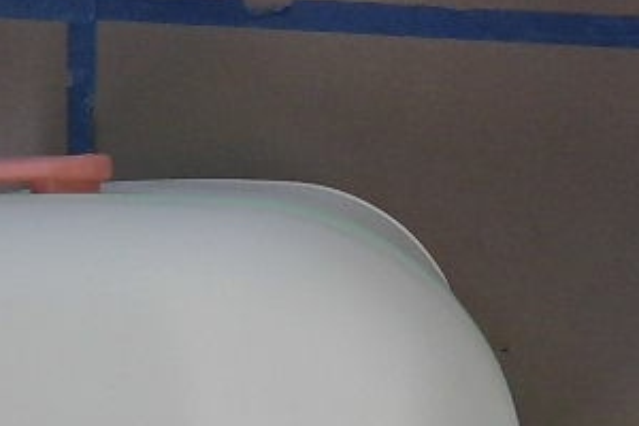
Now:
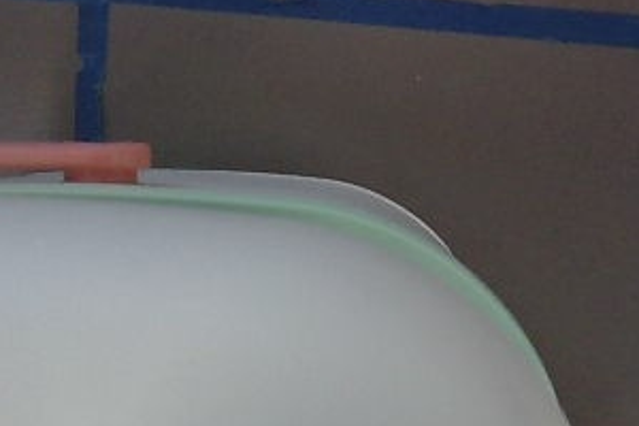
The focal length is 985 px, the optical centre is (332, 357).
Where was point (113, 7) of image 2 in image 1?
[100, 24]
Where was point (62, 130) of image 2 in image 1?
[55, 145]
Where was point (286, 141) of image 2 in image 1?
[271, 148]
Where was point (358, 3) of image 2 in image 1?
[337, 12]
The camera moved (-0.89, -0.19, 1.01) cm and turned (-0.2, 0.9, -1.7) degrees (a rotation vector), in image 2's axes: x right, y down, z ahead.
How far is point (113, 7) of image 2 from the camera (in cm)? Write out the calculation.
Match in image 1: (100, 24)
Lens distortion: small
Without the rotation = (100, 24) rotated by (0.2, -0.9, 1.7) degrees = (93, 12)
Parallax in x = 93 - 113 = -20 px
Pixels from centre = 93 - 332 = -239 px
Depth = (focal length · move right - pixels from centre · move ahead) / parallax = (985 · (-0.89) - (-239) · 1.01) / (-20) = (-876.65 - (-241.39)) / (-20) = -635.26 / (-20) = 31.8 cm
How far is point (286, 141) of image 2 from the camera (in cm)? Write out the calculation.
Match in image 1: (271, 148)
Lens distortion: small
Without the rotation = (271, 148) rotated by (0.2, -0.9, 1.7) degrees = (262, 142)
Parallax in x = 262 - 286 = -24 px
Pixels from centre = 262 - 332 = -70 px
Depth = (focal length · move right - pixels from centre · move ahead) / parallax = (985 · (-0.89) - (-70) · 1.01) / (-24) = (-876.65 - (-70.7)) / (-24) = -805.95 / (-24) = 33.6 cm
